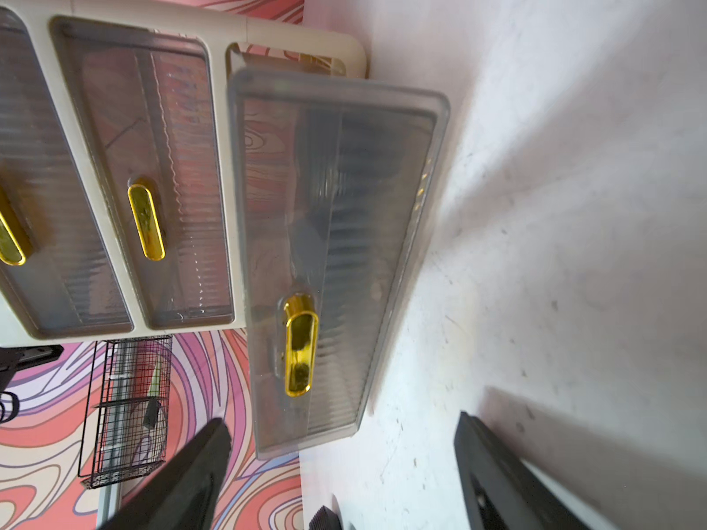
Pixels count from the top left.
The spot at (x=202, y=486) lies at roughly 0.077 meters from the camera.
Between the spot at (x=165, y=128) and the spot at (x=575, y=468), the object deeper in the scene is the spot at (x=165, y=128).
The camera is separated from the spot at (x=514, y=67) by 0.080 meters.
